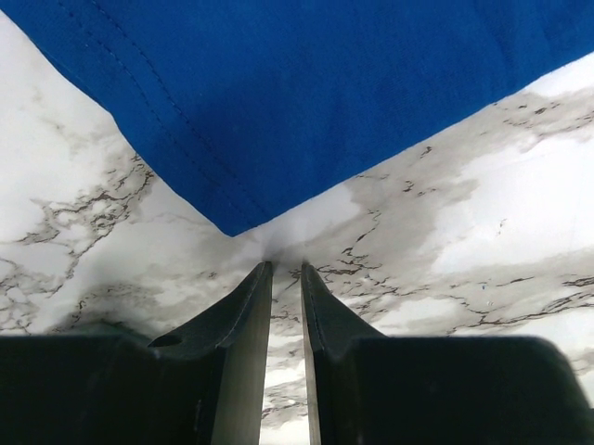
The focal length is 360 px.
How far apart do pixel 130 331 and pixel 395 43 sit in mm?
176

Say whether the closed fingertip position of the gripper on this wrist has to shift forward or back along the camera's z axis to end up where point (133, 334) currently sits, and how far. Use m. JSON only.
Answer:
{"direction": "forward", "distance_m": 0.037}

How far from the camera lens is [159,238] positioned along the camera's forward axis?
147 millimetres

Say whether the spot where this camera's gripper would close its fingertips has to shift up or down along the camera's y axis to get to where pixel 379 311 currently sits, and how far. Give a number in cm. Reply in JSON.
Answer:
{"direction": "down", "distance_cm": 1.9}

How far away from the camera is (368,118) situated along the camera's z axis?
107 mm

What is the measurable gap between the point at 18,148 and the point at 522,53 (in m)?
0.16

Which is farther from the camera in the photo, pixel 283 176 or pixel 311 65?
pixel 283 176

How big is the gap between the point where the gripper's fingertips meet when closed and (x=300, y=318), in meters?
0.03

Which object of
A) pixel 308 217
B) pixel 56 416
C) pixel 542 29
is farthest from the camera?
pixel 308 217

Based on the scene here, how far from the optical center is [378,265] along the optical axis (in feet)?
0.48

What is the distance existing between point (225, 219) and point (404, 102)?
7.2 cm

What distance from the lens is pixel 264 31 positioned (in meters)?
0.10

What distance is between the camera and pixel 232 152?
0.386 ft

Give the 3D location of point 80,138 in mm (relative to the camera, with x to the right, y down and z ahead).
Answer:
(-75, -30, 123)

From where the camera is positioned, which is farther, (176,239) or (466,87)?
(176,239)

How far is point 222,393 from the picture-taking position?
0.06 meters

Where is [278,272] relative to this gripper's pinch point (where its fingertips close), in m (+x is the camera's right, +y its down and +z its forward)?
(-0.002, 0.000, 0.003)

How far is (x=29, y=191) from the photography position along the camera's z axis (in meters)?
0.14

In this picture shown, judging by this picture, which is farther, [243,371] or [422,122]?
[422,122]

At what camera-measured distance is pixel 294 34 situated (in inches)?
3.76

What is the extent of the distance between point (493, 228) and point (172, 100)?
0.12 m

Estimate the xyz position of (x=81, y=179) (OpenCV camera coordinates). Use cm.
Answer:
(-8.1, -1.8, 13.3)

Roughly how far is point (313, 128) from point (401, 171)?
34mm

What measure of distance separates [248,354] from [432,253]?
0.09 m

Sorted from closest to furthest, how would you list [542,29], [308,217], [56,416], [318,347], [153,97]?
[56,416]
[318,347]
[542,29]
[153,97]
[308,217]

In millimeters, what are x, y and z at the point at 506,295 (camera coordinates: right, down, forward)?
(86, 29, 150)

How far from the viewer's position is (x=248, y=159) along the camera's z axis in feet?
0.39
